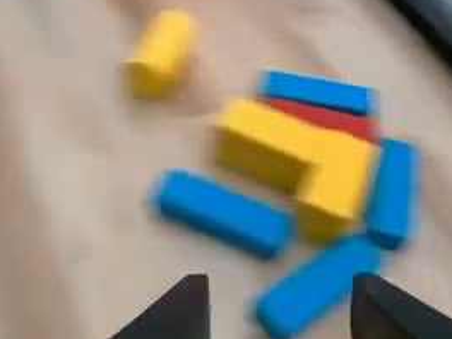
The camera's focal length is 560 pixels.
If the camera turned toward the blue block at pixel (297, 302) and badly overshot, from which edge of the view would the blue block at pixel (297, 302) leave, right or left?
left
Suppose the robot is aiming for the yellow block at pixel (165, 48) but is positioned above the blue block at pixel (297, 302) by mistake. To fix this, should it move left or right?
left
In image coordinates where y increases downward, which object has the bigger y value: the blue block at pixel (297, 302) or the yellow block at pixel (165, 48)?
the blue block
